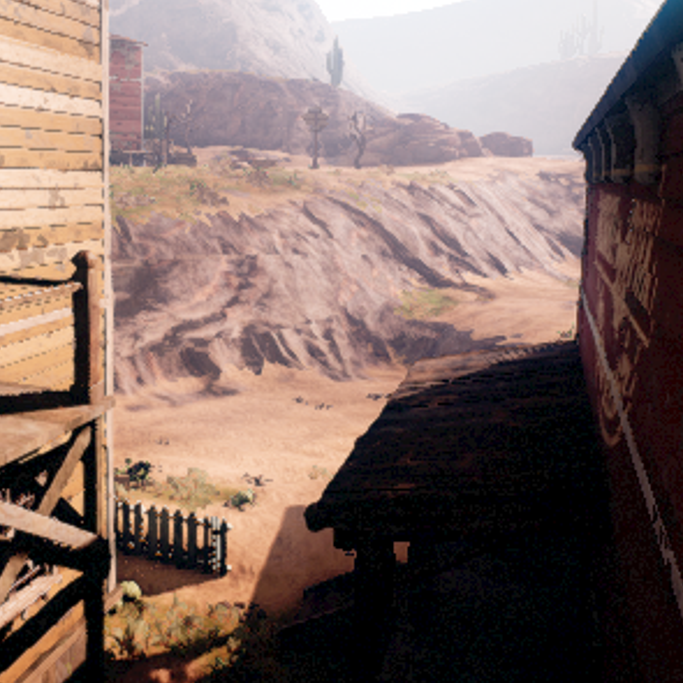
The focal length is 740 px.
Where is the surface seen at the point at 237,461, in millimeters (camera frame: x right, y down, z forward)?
(-2570, 2782, 17478)

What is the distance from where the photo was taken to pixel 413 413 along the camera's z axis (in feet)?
30.5

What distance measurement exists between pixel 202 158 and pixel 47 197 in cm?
4310

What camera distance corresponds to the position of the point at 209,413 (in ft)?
68.7

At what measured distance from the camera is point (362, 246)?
101 ft

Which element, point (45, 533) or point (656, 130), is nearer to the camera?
point (656, 130)

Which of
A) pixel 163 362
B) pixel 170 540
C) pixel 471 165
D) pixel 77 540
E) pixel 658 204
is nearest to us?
pixel 658 204

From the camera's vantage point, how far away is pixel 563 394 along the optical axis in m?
9.08

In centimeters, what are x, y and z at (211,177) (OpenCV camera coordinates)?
(-609, -757, 3297)

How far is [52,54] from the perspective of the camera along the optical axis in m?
7.53

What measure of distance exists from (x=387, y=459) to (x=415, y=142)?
1760 inches

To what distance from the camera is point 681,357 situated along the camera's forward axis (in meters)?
3.53

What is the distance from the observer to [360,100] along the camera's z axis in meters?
61.9

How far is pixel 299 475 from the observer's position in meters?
16.9

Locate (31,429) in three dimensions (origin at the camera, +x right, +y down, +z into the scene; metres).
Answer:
(-2.18, 0.62, 4.93)

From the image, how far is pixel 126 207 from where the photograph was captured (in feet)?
87.4

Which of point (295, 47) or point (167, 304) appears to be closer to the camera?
point (167, 304)

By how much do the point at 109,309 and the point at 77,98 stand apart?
8.81 feet

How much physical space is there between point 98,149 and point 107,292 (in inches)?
71.9

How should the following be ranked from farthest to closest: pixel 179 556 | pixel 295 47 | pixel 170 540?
pixel 295 47 > pixel 170 540 > pixel 179 556

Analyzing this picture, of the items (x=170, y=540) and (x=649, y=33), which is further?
(x=170, y=540)

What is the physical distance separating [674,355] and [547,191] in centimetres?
4527

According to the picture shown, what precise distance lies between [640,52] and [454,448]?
4.99 metres
